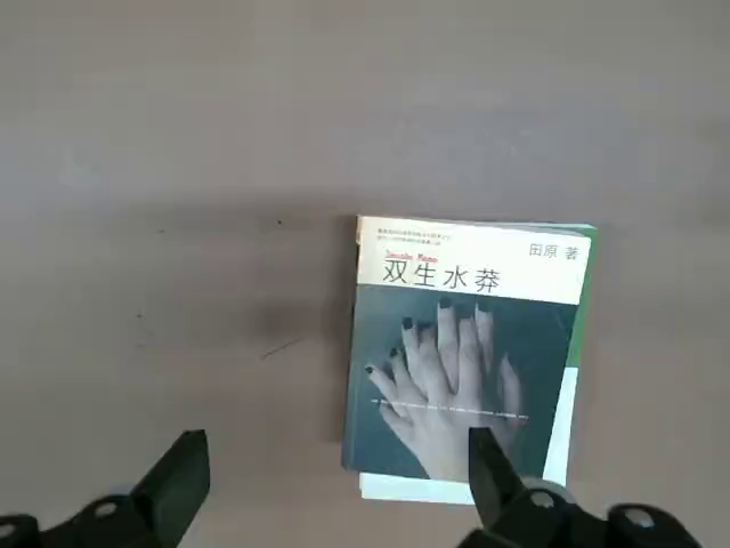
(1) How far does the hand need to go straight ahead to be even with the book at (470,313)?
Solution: 0.180 metres
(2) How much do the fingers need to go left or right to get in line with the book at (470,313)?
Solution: right: 0.086 metres
